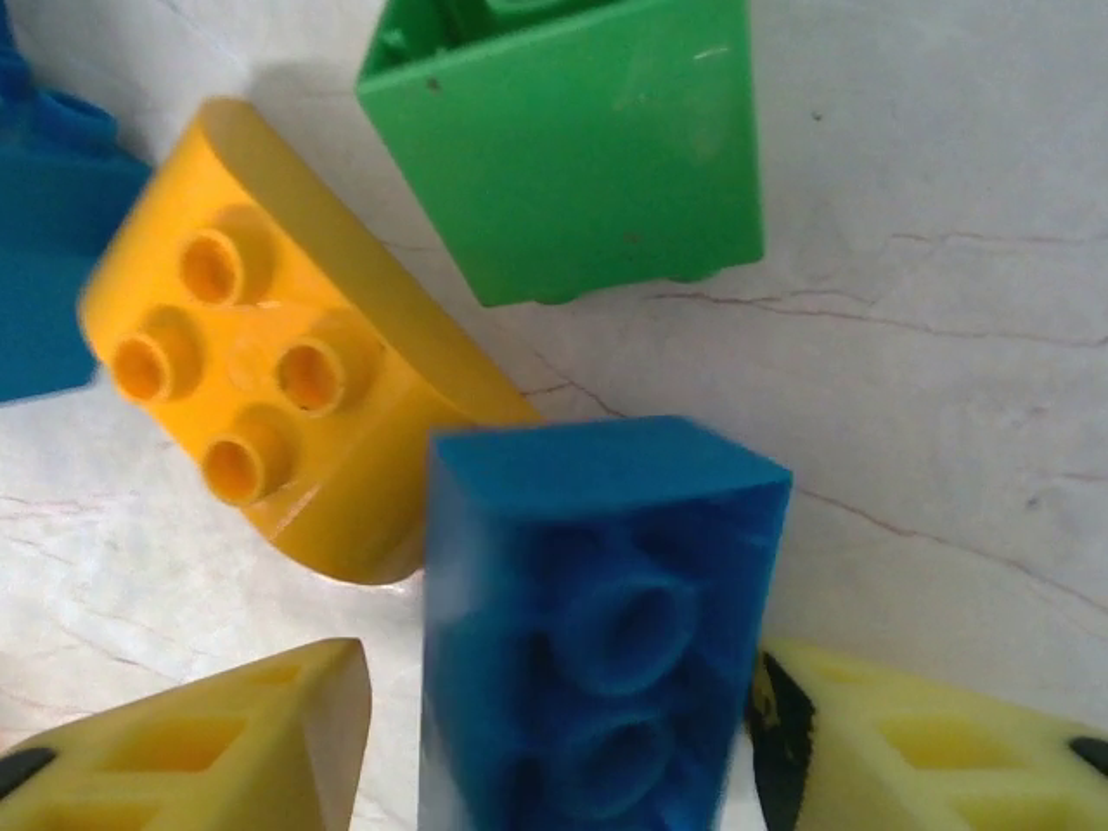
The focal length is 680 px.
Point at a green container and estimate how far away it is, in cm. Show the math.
Location: (572, 139)
Edges: (393, 155), (755, 136)
Span in pixels = √((755 − 393)² + (155 − 136)²) = 362 px
Real span ≈ 3.1 cm
Distance = focal length × real span / span in pixels = 680 × 3.1 / 362 = 5.8 cm
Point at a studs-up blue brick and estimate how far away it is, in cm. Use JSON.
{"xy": [601, 553], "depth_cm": 6.0}
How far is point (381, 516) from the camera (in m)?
0.084
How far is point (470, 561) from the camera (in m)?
0.061
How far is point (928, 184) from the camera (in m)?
0.074
